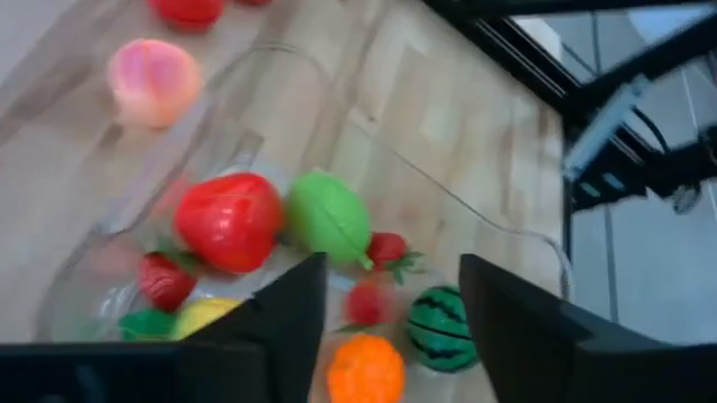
- Pick the farther one: pixel (680, 333) or the striped green ball near (440, 328).
- Pixel (680, 333) is further away.
- Pick the farther one: pixel (214, 45) or pixel (46, 167).
- Pixel (214, 45) is further away.
- Pick the farther one: pixel (533, 174) or pixel (593, 24).
- Pixel (593, 24) is further away.
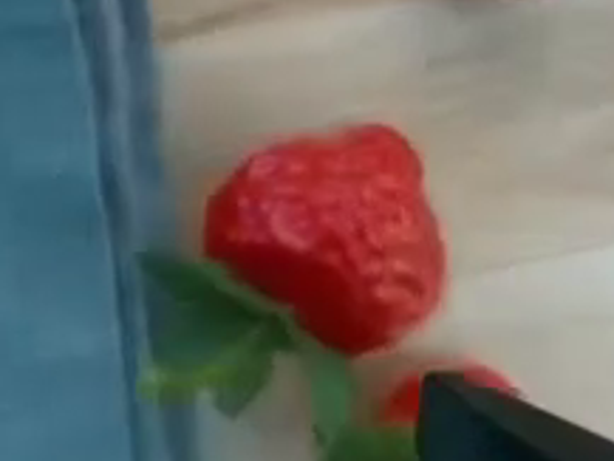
- Pick the farther one: pixel (468, 185) or pixel (380, 139).
- Pixel (468, 185) is further away.
- Pick the farther one: pixel (496, 190) or the strawberry near (329, 238).
- Pixel (496, 190) is further away.
- Pick the farther one: pixel (612, 253) or pixel (233, 230).
- Pixel (612, 253) is further away.
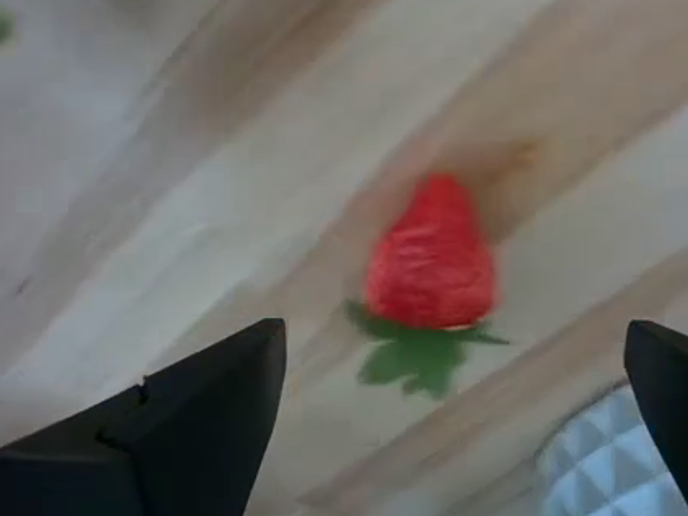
- Pick the farther one: pixel (68, 60) or pixel (635, 440).
- Pixel (635, 440) is further away.
- Pick the farther one: the strawberry near (434, 257) or pixel (573, 391).
- Pixel (573, 391) is further away.
- Pick the farther one: pixel (341, 36) or pixel (451, 474).
- Pixel (451, 474) is further away.
